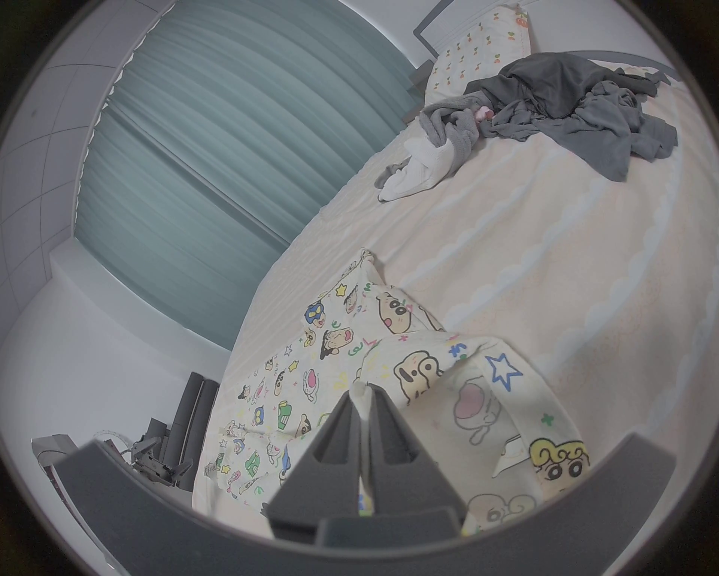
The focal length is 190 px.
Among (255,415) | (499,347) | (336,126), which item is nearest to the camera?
(499,347)

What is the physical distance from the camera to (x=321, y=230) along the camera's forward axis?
0.793 m

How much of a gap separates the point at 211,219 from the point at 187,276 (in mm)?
671

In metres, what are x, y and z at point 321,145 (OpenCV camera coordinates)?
(-0.256, -0.989, 1.146)

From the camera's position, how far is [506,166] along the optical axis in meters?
0.200

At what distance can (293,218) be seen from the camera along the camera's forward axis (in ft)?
4.600

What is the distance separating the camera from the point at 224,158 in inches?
41.59

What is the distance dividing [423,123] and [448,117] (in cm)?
4.8

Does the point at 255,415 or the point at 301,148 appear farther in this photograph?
the point at 301,148

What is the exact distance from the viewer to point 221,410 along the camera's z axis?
1.737 ft

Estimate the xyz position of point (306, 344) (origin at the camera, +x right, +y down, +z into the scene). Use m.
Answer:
(-0.092, 0.097, 0.326)

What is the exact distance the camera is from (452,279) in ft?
0.601

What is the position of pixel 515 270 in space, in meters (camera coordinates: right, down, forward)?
(0.134, -0.015, 0.137)

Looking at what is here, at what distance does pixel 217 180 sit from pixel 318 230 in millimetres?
1086

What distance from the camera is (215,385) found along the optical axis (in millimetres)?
1701

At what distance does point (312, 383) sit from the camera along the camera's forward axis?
0.808ft

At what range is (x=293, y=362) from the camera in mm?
324

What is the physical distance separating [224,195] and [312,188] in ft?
2.258

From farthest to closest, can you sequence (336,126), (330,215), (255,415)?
(336,126) → (330,215) → (255,415)

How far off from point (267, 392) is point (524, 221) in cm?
47.6

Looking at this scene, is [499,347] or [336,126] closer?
[499,347]

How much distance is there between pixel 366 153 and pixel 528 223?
1.417 m

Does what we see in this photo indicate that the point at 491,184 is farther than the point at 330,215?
No
